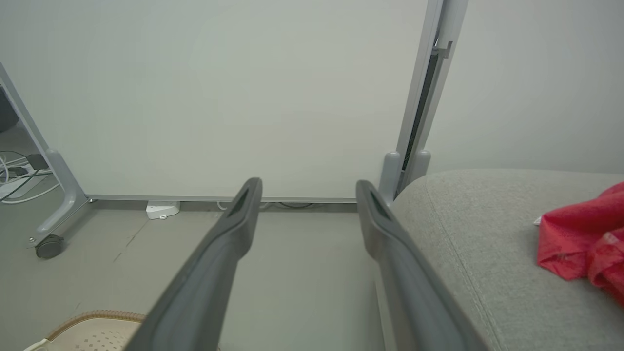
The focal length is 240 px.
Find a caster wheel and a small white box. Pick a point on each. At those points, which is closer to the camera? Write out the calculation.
Caster wheel: pixel (48, 249), depth ≈ 60.9 cm
Small white box: pixel (161, 208), depth ≈ 75.0 cm
Comparison: 60.9 < 75.0
Answer: caster wheel
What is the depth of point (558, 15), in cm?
44.1
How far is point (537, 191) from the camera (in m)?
0.300
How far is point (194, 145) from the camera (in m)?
0.625
